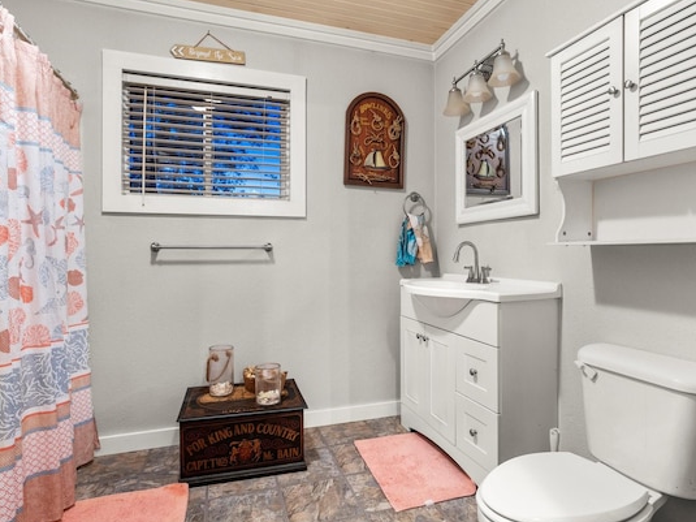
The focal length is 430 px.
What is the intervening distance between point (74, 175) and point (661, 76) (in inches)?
96.9

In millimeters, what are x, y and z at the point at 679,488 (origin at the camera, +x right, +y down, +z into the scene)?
(940, 645, 1180)

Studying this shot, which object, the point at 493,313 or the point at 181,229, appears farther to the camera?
the point at 181,229

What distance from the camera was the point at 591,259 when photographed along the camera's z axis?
1708 mm

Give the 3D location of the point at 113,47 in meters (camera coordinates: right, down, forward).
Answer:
(-1.26, -1.15, 2.39)

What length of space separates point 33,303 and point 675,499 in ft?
7.83

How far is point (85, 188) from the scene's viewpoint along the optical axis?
237 centimetres

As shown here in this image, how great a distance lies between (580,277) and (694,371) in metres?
0.59

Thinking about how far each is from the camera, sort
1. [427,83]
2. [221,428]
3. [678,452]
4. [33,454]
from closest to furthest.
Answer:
1. [678,452]
2. [33,454]
3. [221,428]
4. [427,83]

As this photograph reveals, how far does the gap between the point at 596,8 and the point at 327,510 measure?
2.32 m

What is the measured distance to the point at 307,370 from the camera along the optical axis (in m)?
2.70

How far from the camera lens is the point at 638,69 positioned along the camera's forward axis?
1280mm

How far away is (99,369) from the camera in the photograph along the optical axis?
239cm

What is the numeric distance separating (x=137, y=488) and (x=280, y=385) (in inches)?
30.6

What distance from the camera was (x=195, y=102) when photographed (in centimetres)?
253

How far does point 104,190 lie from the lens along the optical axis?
2.37 metres

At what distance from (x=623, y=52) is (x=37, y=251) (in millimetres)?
2159

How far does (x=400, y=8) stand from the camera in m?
2.45

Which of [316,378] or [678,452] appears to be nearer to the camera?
[678,452]

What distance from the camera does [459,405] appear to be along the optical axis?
1995 millimetres

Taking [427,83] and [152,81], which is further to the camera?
[427,83]

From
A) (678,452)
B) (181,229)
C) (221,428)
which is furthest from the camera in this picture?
(181,229)

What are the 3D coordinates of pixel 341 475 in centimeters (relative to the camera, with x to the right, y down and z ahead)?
(-3, 104, 209)
